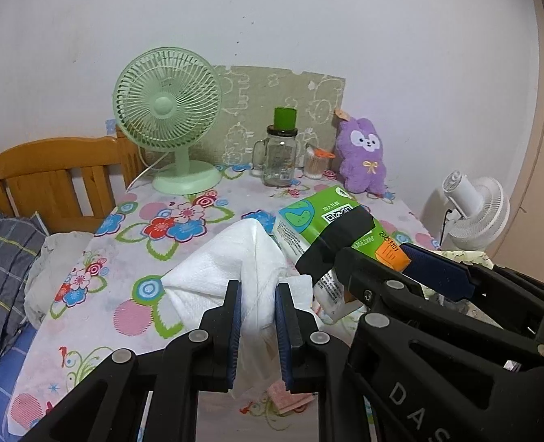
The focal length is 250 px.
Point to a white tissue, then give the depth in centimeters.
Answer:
[228,265], 12.5 centimeters

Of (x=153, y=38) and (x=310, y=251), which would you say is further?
(x=153, y=38)

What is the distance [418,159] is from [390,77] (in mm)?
305

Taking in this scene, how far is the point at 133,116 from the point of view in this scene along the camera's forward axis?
0.394 metres

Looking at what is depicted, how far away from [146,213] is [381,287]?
0.486m

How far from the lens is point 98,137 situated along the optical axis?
0.592 metres

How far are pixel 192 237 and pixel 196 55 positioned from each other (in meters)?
0.335

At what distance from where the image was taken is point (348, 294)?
128 mm

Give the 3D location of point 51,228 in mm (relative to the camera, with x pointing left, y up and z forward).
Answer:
(854, -25, 697)

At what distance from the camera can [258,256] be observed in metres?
0.133

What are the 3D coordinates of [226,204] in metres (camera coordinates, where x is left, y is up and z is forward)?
(0.096, 0.036, 0.522)

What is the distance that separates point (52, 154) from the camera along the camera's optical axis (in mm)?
558

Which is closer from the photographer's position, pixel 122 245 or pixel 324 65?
pixel 122 245

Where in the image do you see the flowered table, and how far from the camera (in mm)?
(171,224), 445 mm

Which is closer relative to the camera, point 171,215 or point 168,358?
point 168,358

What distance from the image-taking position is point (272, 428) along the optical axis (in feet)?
0.600

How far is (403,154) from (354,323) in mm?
660

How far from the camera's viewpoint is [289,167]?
1.921 feet

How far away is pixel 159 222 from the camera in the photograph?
447 millimetres
